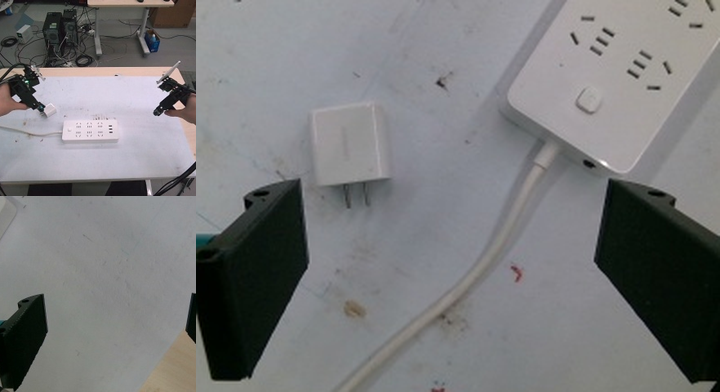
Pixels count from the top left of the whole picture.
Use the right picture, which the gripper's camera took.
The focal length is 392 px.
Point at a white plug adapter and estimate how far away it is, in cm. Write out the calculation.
Position in the image: (351, 146)
Edge pixels: (313, 159), (389, 152)
Size in pixels = √((389 - 313)² + (159 - 152)²) = 76 px
Real size ≈ 4.8 cm
Distance from the camera = focal length · real size / size in pixels = 392 · 4.8 / 76 = 24.8 cm
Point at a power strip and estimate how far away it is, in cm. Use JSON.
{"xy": [620, 64], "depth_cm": 22.4}
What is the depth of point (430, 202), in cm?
26.2
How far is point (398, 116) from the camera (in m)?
0.26
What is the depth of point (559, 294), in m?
0.26
